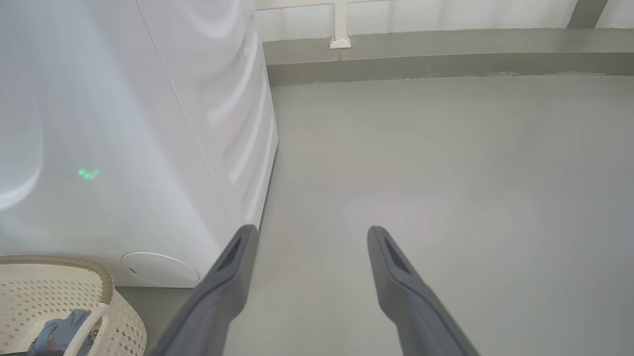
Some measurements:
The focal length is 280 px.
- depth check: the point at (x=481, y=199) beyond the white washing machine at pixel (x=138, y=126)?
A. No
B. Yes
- B
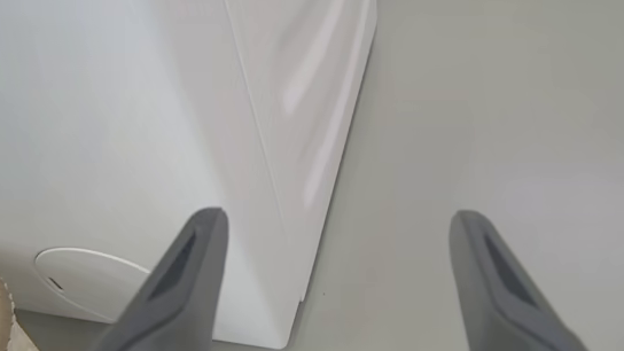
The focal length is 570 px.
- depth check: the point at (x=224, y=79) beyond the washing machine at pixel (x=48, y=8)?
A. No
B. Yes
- B
